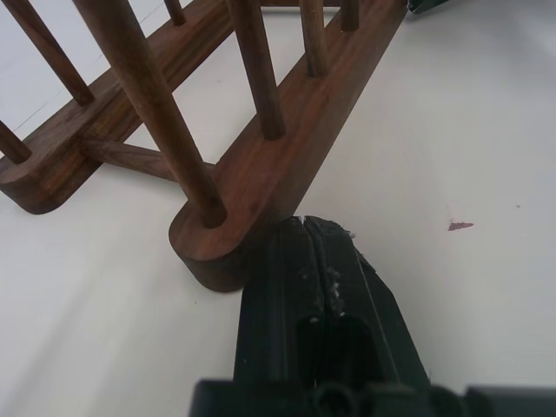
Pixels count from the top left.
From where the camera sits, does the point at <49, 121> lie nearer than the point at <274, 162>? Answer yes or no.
no
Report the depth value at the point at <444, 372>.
0.08 meters
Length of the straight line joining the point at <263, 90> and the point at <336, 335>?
0.07 meters
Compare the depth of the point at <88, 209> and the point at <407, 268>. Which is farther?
the point at <88, 209>
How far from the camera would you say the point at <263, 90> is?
0.10 meters
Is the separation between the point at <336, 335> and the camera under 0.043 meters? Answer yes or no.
no
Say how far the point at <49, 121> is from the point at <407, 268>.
0.17 meters
